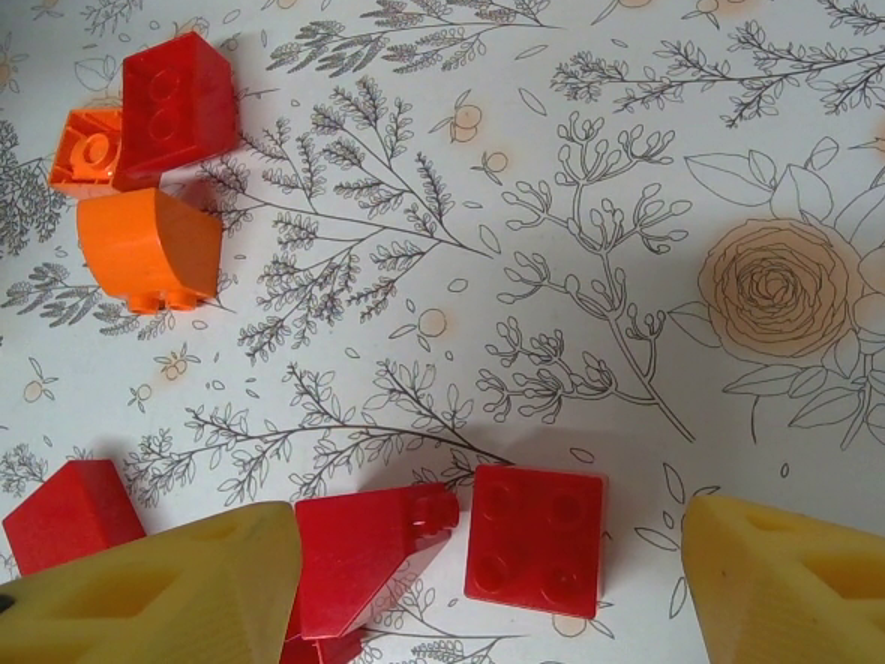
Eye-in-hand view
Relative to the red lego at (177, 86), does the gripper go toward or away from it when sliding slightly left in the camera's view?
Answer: Toward
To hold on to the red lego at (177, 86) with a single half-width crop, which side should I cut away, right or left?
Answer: Right
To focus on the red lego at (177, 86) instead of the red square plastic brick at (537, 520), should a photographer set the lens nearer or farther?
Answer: Farther
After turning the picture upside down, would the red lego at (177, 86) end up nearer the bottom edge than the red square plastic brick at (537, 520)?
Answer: Yes
